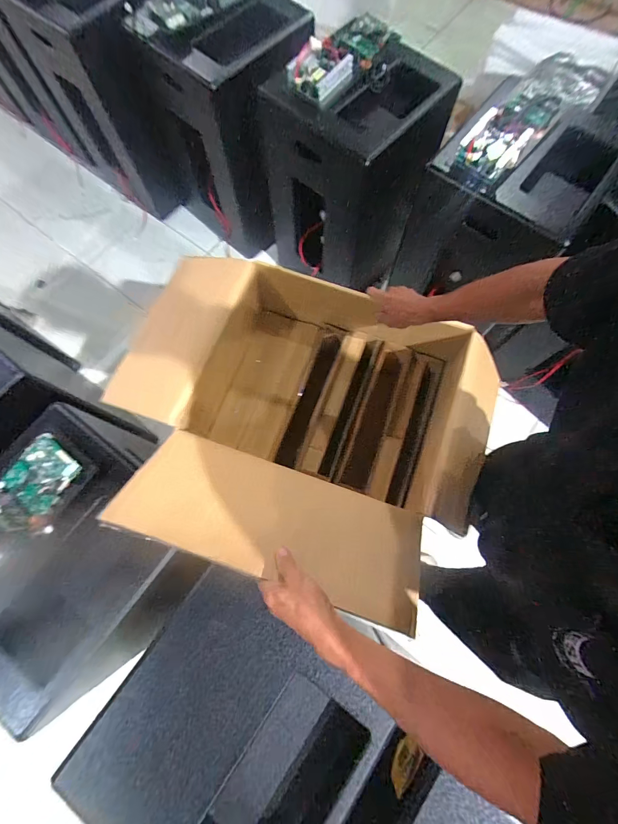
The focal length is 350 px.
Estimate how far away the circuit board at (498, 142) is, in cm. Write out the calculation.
Edges: (547, 94), (469, 187)
True size ≈ 31.0 cm
Apparent size = sqrt((547 - 469)^2 + (187 - 94)^2) = 121 px
Distance = focal length * true size / apparent size = 350 * 31.0 / 121 = 89.7 cm
